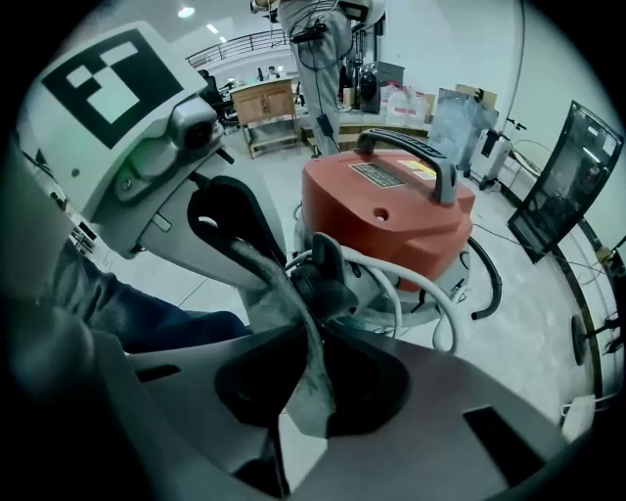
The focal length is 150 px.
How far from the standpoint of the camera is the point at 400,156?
0.637 feet

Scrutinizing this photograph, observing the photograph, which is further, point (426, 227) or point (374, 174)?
point (374, 174)

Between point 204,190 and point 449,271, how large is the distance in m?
0.264

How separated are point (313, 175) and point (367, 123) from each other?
84.98 inches

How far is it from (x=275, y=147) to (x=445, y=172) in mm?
2006

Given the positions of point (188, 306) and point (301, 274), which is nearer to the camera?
point (301, 274)

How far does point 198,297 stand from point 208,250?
2.353ft

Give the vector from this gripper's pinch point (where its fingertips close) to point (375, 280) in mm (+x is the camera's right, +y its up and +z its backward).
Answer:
(59, 28, -18)

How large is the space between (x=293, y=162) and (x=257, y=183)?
1.384 meters

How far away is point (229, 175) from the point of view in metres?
0.090

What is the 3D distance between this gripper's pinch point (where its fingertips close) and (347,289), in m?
0.043

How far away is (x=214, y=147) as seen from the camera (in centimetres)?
7.9

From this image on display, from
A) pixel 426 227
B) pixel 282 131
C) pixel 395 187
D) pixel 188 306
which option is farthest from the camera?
pixel 282 131

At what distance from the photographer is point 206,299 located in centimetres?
55.9

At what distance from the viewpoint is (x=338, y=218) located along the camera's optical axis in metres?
0.122

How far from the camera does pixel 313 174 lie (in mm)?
143

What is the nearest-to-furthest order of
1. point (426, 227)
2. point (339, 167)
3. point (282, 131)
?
point (426, 227), point (339, 167), point (282, 131)

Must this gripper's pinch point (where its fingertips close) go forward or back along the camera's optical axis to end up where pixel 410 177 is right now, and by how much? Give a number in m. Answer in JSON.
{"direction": "forward", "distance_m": 0.040}

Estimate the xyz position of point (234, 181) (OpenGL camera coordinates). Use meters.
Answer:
(-0.060, 0.052, -0.094)

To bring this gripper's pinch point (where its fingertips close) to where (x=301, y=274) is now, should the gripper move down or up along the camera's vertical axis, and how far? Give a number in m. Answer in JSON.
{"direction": "up", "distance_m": 0.034}

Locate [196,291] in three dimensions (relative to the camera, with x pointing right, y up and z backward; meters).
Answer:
(-0.580, -0.187, -0.584)

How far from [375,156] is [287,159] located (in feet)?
4.663

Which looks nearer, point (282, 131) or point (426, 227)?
point (426, 227)

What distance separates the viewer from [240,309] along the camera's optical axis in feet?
1.750

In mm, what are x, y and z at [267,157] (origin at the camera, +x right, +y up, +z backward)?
(-549, 1073, -1445)

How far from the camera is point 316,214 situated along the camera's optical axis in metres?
0.148

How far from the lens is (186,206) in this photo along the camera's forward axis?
6.9 cm
